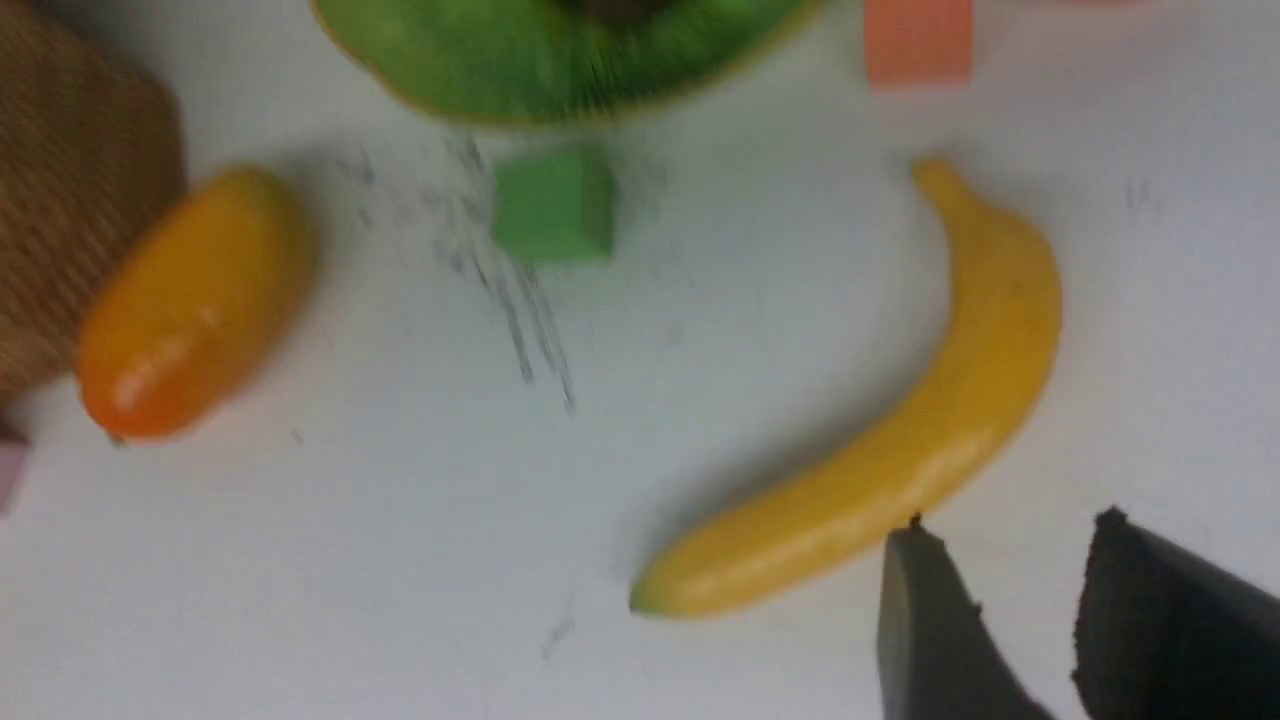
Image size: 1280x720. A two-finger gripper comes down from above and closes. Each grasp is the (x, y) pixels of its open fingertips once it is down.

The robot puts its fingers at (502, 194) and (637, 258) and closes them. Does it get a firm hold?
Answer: Yes

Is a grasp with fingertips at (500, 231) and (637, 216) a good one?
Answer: Yes

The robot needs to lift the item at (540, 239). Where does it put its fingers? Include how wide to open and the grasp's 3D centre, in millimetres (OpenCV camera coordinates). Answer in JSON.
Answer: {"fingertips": [[481, 239], [657, 222]], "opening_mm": 72, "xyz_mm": [-35, -55, 345]}

